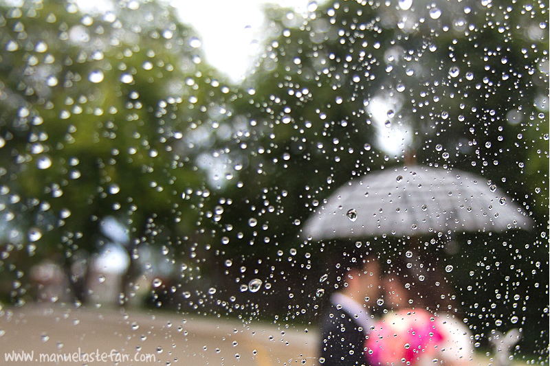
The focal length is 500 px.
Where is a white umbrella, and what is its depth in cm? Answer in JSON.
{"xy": [414, 204], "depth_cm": 229.3}
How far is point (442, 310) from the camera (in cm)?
225.7
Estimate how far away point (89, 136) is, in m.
1.960
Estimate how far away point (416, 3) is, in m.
2.450
